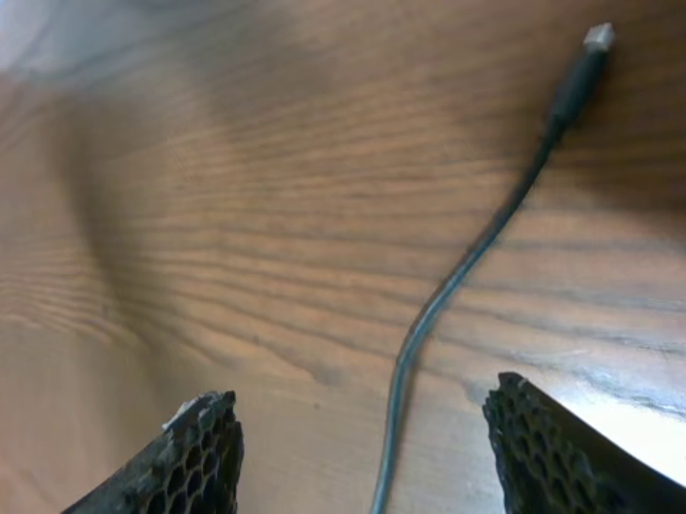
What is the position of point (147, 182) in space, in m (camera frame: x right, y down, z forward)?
(-0.131, -0.050, 0.311)

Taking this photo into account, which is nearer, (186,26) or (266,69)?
(266,69)

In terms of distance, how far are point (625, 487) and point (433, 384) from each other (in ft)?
0.42

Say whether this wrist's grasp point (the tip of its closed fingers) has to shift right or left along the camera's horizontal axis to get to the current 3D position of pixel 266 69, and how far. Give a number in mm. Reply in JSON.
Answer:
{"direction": "left", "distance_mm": 38}

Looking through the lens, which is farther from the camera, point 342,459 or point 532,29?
point 342,459

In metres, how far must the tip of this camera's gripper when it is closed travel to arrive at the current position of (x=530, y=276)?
0.09

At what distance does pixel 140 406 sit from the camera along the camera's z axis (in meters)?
0.35

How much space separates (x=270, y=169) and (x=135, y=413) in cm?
23.8

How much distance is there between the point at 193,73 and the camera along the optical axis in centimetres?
26.7

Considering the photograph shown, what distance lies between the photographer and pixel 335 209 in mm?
207

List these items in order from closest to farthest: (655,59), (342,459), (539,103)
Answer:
(655,59), (539,103), (342,459)

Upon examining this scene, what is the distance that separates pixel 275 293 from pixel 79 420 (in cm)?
31.7

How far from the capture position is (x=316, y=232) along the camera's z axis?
0.21 m

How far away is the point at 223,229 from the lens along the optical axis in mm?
261

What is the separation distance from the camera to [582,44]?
0.452 ft

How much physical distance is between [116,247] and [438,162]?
27.3 cm

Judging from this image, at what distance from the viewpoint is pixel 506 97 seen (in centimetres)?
15.4

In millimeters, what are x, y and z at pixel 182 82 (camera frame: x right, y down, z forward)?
(-96, -105, 276)

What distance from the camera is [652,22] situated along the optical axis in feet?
0.41

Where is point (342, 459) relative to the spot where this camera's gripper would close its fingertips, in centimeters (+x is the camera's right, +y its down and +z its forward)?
(-0.1, 6.1, 12.3)

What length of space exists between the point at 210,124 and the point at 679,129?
0.22 metres

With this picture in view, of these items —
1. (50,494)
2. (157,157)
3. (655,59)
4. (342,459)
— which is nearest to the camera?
(655,59)

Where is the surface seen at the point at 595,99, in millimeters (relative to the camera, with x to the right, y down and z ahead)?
(76, -47, 137)

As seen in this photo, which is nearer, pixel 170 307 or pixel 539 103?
pixel 539 103

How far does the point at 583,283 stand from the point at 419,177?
69 millimetres

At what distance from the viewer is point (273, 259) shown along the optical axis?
23.6cm

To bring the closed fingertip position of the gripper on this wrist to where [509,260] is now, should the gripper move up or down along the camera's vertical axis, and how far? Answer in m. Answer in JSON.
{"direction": "up", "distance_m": 0.033}
